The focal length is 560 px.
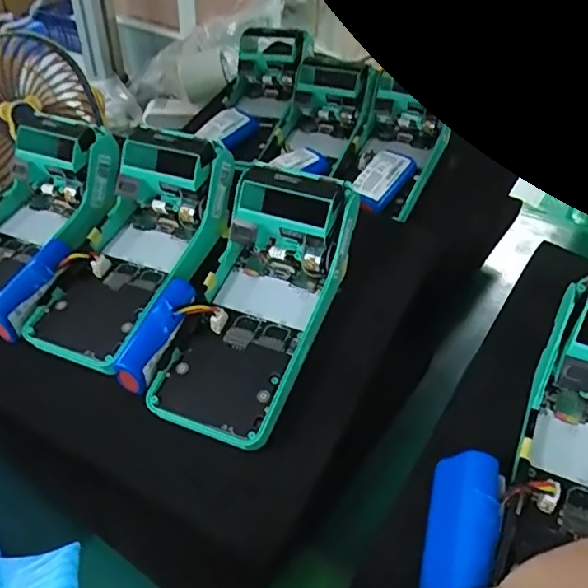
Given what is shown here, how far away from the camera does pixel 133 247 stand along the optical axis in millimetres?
405

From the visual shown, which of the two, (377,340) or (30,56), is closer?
(377,340)

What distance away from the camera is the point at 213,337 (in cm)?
34.9

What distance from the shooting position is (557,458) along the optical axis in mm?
274

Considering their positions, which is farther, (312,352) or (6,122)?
(6,122)

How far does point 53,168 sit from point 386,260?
261 mm

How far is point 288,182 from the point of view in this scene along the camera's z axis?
0.348 m

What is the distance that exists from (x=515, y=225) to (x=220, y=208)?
347 millimetres

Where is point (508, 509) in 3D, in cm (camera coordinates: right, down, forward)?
(9.7, 9.7, 25.1)

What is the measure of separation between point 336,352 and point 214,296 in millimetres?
87

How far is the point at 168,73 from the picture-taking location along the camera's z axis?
0.723 m

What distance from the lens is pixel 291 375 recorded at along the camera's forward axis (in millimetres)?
321

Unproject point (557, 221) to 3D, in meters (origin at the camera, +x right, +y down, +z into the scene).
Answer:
(0.288, -0.079, 0.608)

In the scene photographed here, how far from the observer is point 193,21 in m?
0.784

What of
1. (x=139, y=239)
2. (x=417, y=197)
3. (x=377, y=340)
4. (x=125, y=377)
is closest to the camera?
(x=125, y=377)

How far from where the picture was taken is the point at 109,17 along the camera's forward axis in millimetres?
793

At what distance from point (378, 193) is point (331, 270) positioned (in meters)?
0.141

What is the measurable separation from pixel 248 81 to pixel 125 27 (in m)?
0.387

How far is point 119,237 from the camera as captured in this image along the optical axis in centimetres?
41.0

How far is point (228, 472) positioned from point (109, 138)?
265 mm

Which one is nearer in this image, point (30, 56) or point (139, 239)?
point (139, 239)

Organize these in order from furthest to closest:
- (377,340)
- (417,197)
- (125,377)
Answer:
(417,197)
(377,340)
(125,377)

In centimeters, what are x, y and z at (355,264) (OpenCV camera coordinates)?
(4.3, -2.1, 39.3)
